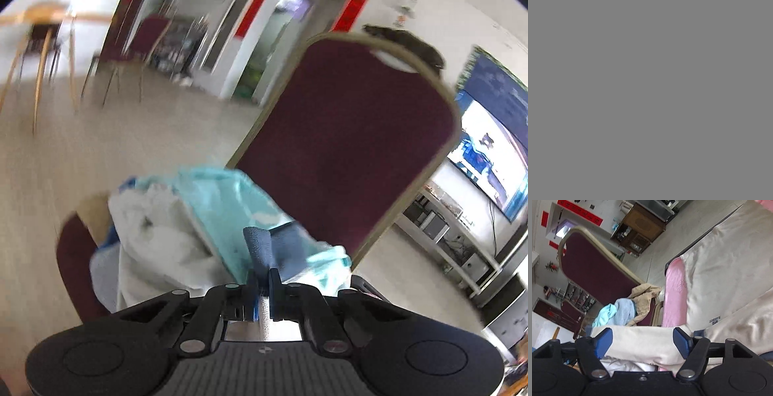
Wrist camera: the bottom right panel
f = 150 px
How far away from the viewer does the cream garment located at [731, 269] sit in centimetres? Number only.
37.2
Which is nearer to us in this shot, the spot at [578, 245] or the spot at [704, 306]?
spot at [704, 306]
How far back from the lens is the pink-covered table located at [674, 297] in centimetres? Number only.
54.6
